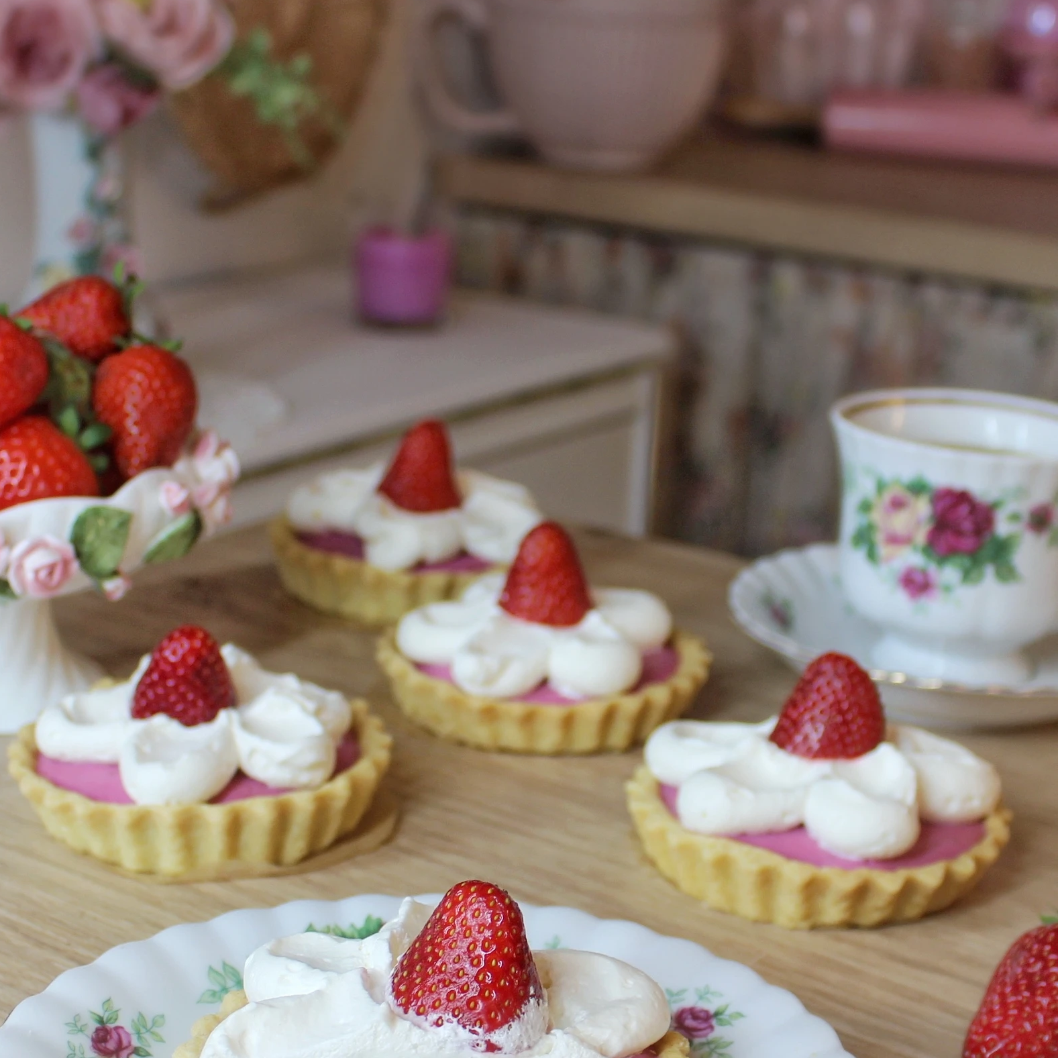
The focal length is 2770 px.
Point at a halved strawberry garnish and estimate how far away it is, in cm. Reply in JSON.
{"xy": [469, 969], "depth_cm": 57.3}
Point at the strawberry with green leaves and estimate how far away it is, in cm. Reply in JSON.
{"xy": [24, 467], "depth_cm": 72.4}
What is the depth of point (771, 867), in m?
0.682
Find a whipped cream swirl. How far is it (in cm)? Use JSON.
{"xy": [389, 1050], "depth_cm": 57.4}
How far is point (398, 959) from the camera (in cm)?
59.2
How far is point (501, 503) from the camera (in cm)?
88.7
